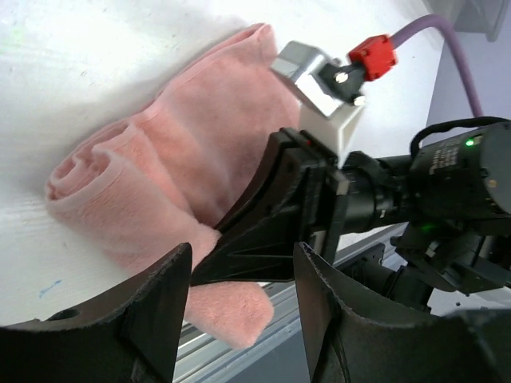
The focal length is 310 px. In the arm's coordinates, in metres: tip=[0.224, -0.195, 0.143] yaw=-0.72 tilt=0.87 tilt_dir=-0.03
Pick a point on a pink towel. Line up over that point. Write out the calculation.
Pink towel: pixel (148, 185)
Spot straight below the gripper: (174, 207)
Gap right in the picture: about -0.015 m
Gap up in the picture: about 0.017 m
Picture right, in the arm's axes = (cos(yaw), sin(yaw)) = (cos(-0.72), sin(-0.72)) = (0.752, -0.659)
Picture up, in the arm's axes = (-sin(yaw), cos(yaw)) = (0.659, 0.752)
Move = gap right * picture right + gap up * picture up = -0.015 * (0.752, -0.659) + 0.017 * (0.659, 0.752) = (0.000, 0.023) m
New position = tip + move = (0.224, -0.195) + (0.000, 0.023) = (0.224, -0.172) m
Distance to move = sqrt(0.000^2 + 0.023^2) = 0.023 m
Lined up before moving (within 0.02 m)? 0.023 >= 0.02, so no
